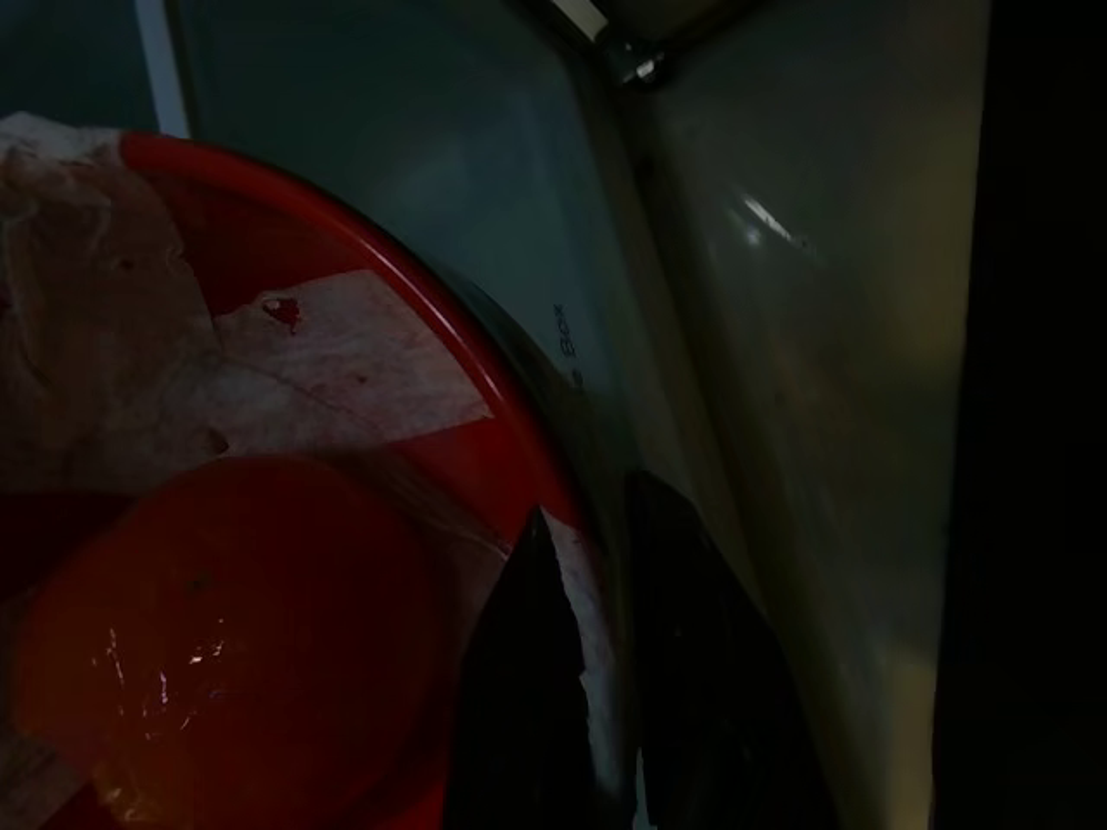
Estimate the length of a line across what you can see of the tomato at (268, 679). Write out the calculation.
Real span ~ 5.7 cm
Opposite edges: (115, 526), (373, 784)
Span in pixels = sqrt((373 - 115)**2 + (784 - 526)**2) = 365 px
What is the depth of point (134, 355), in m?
0.122
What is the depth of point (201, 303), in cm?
11.4
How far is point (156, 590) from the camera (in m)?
0.096
